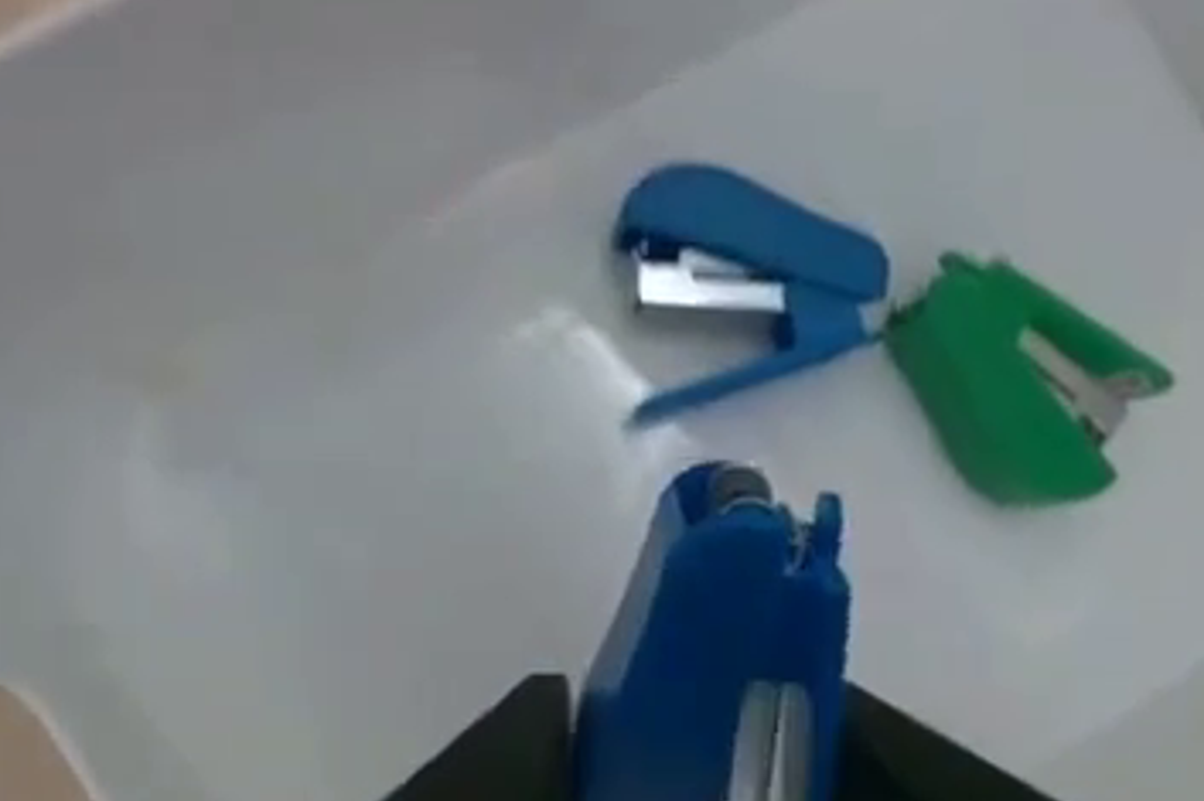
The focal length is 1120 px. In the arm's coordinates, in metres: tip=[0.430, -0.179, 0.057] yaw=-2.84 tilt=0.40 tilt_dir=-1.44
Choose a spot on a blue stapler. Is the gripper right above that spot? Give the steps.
Blue stapler: pixel (714, 683)
Going straight down, the gripper lands at: (698, 729)
Offset right in the picture ≈ -0.001 m
Offset up in the picture ≈ 0.006 m
Picture right, in the arm's axes = (cos(yaw), sin(yaw)) = (cos(-2.84), sin(-2.84)) = (-0.955, -0.297)
Picture up, in the arm's axes = (-sin(yaw), cos(yaw)) = (0.297, -0.955)
Move = offset right × picture right + offset up × picture up = -0.001 × (-0.955, -0.297) + 0.006 × (0.297, -0.955) = (0.003, -0.005) m
New position = tip + move = (0.430, -0.179) + (0.003, -0.005) = (0.433, -0.184) m
Length of the move = √(0.003² + (-0.005)²) = 0.006 m
Lined up (within 0.02 m)? 0.006 < 0.02, so yes
